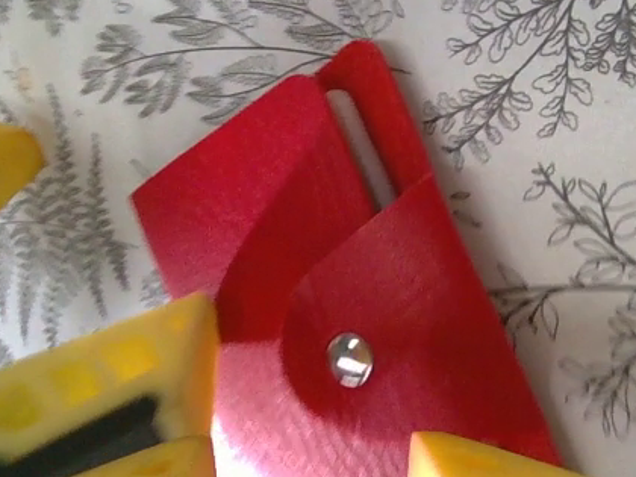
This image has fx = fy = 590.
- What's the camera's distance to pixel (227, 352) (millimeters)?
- around 139 mm
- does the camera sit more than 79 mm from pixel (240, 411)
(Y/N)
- Y
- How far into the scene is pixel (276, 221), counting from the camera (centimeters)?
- around 12 cm
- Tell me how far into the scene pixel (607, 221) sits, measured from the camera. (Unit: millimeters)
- around 96 mm
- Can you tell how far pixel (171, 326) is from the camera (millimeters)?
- around 124 mm
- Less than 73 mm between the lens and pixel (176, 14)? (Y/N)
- N
